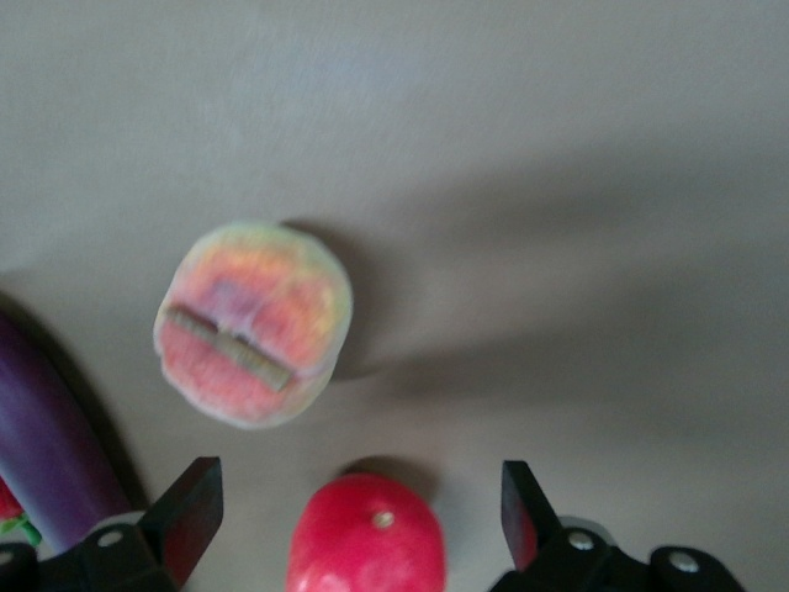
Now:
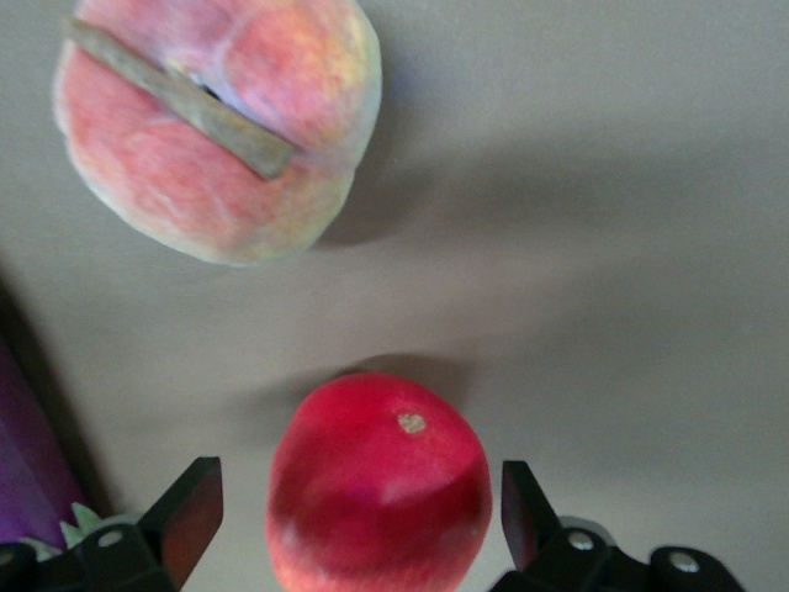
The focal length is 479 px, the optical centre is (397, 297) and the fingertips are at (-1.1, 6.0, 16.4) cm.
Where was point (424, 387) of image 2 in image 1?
[400, 484]
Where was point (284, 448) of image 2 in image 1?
[296, 535]
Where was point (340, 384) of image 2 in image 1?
[335, 487]
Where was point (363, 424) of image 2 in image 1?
[348, 521]
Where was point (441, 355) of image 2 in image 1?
[416, 455]
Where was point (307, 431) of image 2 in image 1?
[311, 524]
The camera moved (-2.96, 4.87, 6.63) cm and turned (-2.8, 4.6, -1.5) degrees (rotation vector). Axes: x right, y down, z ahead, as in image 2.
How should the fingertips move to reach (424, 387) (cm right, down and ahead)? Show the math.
Match in image 1: (400, 484)
Lens distortion: small
Without the rotation = (400, 484) rotated by (2.8, -4.6, 1.5) degrees = (357, 458)
Disparity in y = 458 − 387 = 71 px
Pixels from centre = 458 − 297 = 161 px
Depth = (focal length × move down − pixels from centre × move ahead) / disparity = (479 × 4.87 − 161 × 6.63) / 71 = (2332.73 − 1067.43) / 71 = 1265.3 / 71 = 17.8 cm
Right of the camera = (x − centre x) × depth / focal length = (424 − 397) × 17.8 / 479 = 1.0 cm
Down from the camera = (y − centre y) × depth / focal length = (387 − 297) × 17.8 / 479 = 3.3 cm
From the fingertips = (right, down, depth) − fingertips = (1.0, 3.3, 17.8) − (-1.1, 6.0, 16.4) = (2.1, -2.7, 1.4) cm
Between the fingers? no
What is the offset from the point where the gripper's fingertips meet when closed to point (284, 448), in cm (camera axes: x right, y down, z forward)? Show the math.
Match in image 1: (296, 535)
Lens distortion: small
Without the rotation = (296, 535) rotated by (2.8, -4.6, 1.5) degrees = (252, 508)
Disparity in y = 508 − 448 = 60 px
Pixels from centre = 508 − 297 = 211 px
Depth = (focal length × move down − pixels from centre × move ahead) / disparity = (479 × 4.87 − 211 × 6.63) / 60 = (2332.73 − 1398.93) / 60 = 933.8 / 60 = 15.6 cm
Right of the camera = (x − centre x) × depth / focal length = (284 − 397) × 15.6 / 479 = -3.7 cm
Down from the camera = (y − centre y) × depth / focal length = (448 − 297) × 15.6 / 479 = 4.9 cm
From the fingertips = (right, down, depth) − fingertips = (-3.7, 4.9, 15.6) − (-1.1, 6.0, 16.4) = (-2.6, -1.1, -0.8) cm
Between the fingers? maybe
